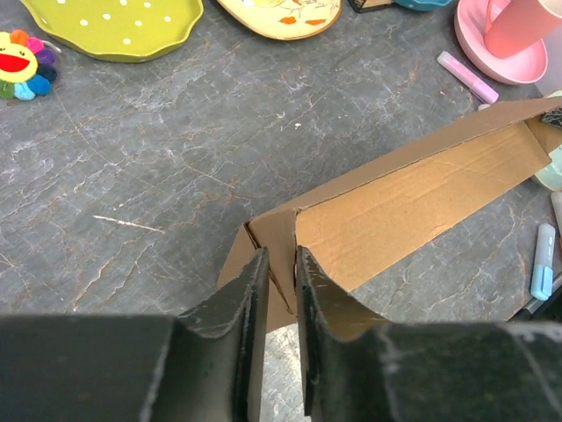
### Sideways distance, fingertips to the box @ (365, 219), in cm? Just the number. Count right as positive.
5.0

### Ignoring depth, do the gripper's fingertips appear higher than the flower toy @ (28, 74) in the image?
no

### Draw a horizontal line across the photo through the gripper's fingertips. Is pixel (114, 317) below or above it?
below

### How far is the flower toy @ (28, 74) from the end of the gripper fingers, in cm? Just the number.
35.0

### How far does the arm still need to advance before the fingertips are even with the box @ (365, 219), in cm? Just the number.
4.8

